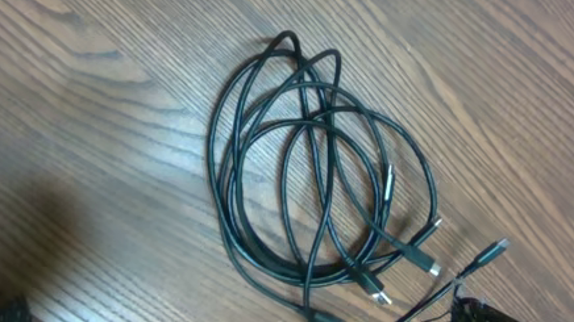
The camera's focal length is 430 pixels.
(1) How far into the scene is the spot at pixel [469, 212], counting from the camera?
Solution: It's about 40 cm away.
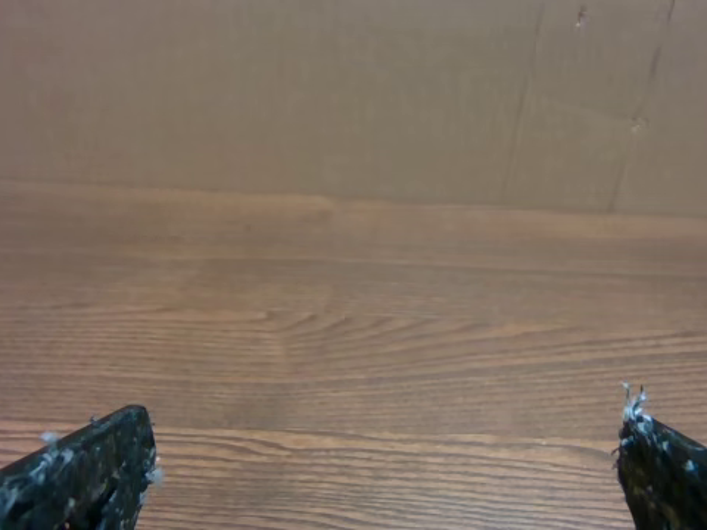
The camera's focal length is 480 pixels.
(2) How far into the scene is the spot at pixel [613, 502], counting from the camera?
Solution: It's about 26 cm away.
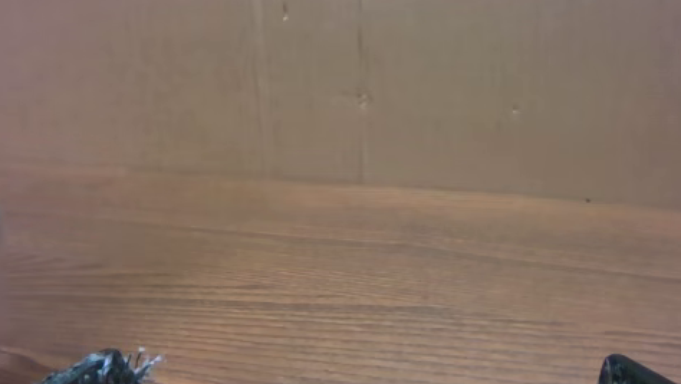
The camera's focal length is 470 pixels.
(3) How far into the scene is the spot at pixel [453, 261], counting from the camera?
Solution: It's about 46 cm away.
